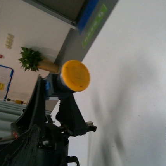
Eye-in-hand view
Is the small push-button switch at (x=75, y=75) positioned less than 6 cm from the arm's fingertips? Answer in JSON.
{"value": false}
